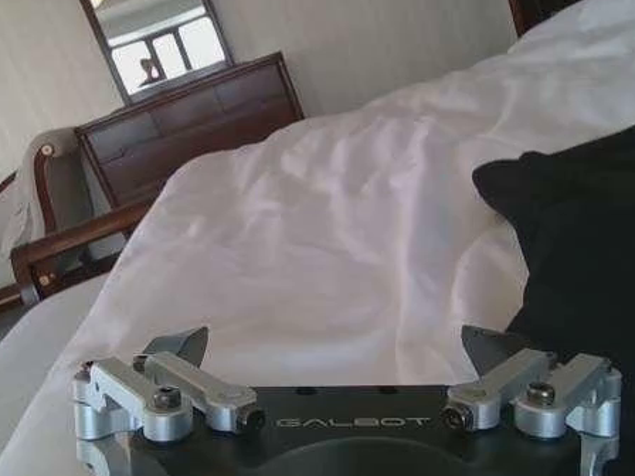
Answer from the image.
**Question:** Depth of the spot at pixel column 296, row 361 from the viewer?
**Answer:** 33 cm

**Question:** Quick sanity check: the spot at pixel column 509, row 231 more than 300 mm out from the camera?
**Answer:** yes

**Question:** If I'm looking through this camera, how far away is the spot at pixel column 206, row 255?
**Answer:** 56 cm

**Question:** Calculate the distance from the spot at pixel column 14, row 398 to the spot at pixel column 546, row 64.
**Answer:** 115 cm

